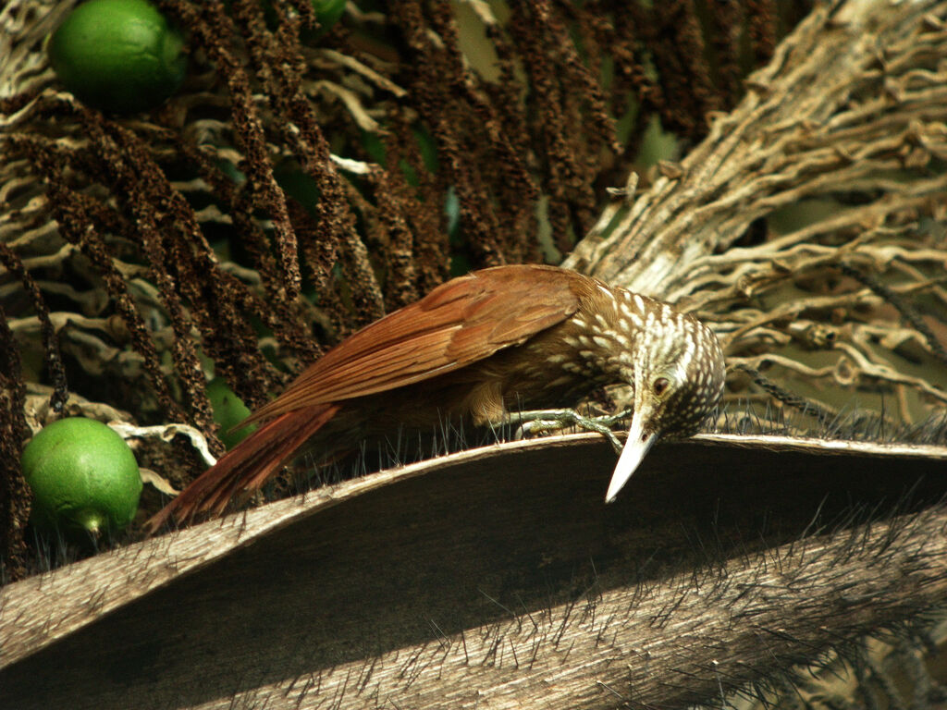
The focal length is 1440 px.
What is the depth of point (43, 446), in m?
0.40
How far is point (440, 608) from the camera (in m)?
0.38
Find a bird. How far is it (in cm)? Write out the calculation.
Position in the image: (482, 373)
Edge pixels: (146, 524), (705, 325)
Apparent span = sqrt((705 - 146)**2 + (524 - 325)**2) = 593 px
Physical span ~ 17.0 cm
Depth = focal length * physical span / apparent span = 1440 * 17.0 / 593 = 41.3 cm
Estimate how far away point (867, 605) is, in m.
0.40
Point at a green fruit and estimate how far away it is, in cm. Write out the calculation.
Position in the image: (81, 477)
Edge pixels: (37, 434), (128, 523)
Apparent span = sqrt((128 - 37)**2 + (523 - 434)**2) = 127 px
Physical span ~ 3.6 cm
Depth = focal length * physical span / apparent span = 1440 * 3.6 / 127 = 40.8 cm
